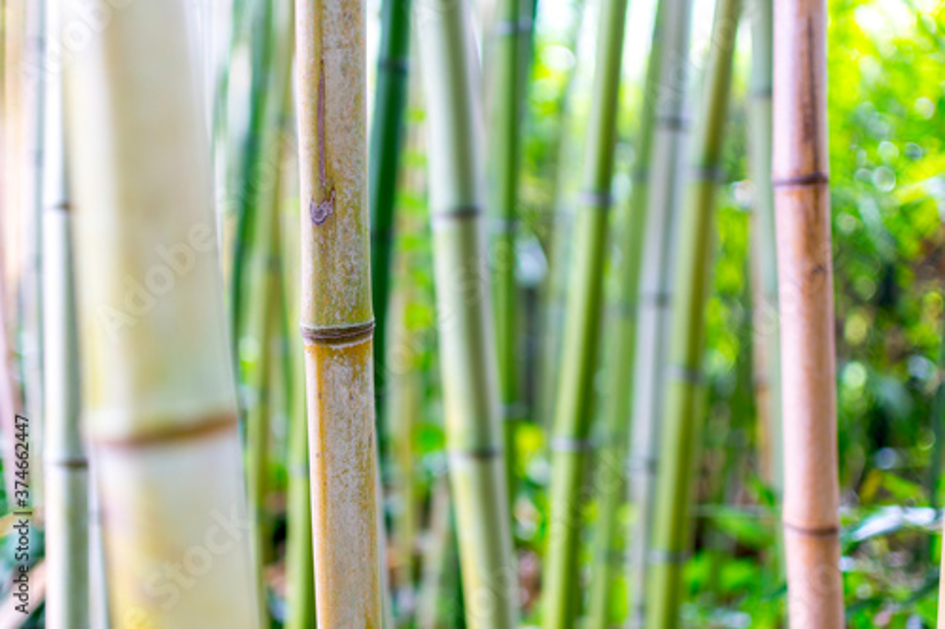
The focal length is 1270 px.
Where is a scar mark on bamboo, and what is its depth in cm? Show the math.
Position in the image: (322, 157)
Endpoints: (322, 61), (322, 223)
Apparent span = 223 - 61 = 162 px
Real span ~ 11.0 cm
Depth = focal length * real span / apparent span = 1270 * 11.0 / 162 = 86.2 cm
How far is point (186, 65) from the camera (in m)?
0.76
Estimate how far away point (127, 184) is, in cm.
74.9
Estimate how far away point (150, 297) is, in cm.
76.0
